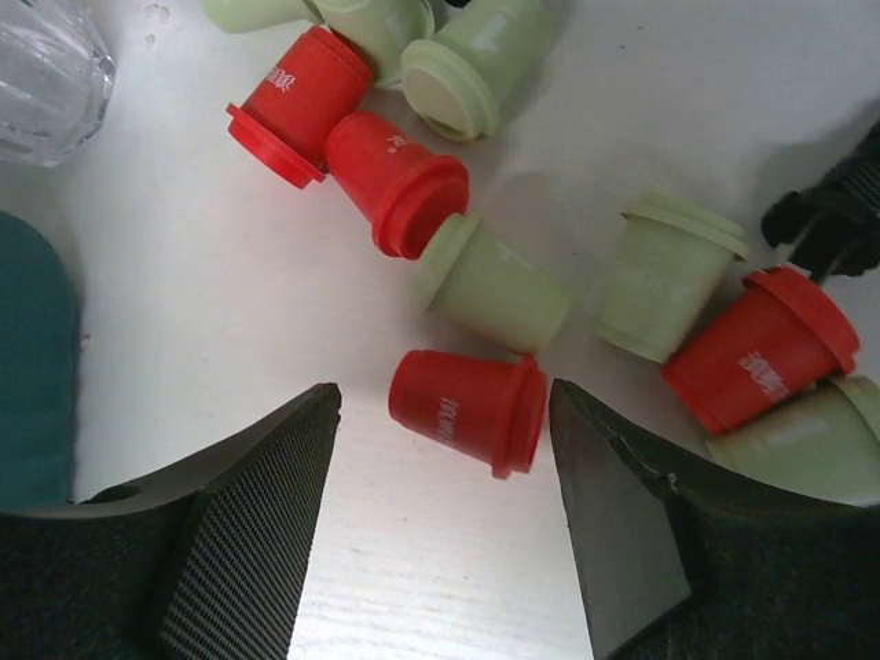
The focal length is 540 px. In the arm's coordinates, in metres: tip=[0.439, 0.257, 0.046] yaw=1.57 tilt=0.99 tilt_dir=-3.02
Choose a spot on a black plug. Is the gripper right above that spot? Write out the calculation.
Black plug: at (825, 222)
Spot straight below the gripper: (428, 398)
Error right in the image ≈ 0.109 m
Error up in the image ≈ 0.047 m
Image right, in the arm's axes = (cos(yaw), sin(yaw)) = (cos(1.57), sin(1.57)) = (0.001, 1.000)
Image up, in the arm's axes = (-sin(yaw), cos(yaw)) = (-1.000, 0.001)
Move = error right · image right + error up · image up = 0.109 · (0.001, 1.000) + 0.047 · (-1.000, 0.001) = (-0.047, 0.109) m
New position = tip + move = (0.439, 0.257) + (-0.047, 0.109) = (0.392, 0.366) m
Distance to move = √((-0.047)² + 0.109²) = 0.119 m
Lined up (within 0.02 m)? 0.119 ≥ 0.02, so no
